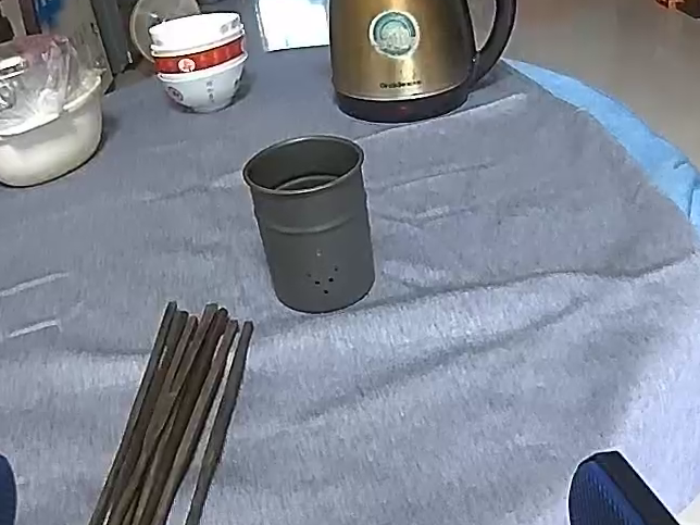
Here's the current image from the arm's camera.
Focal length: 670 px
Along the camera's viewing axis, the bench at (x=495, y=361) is 39.7 cm out.
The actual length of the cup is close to 12.7 cm.
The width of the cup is 7.4 cm.
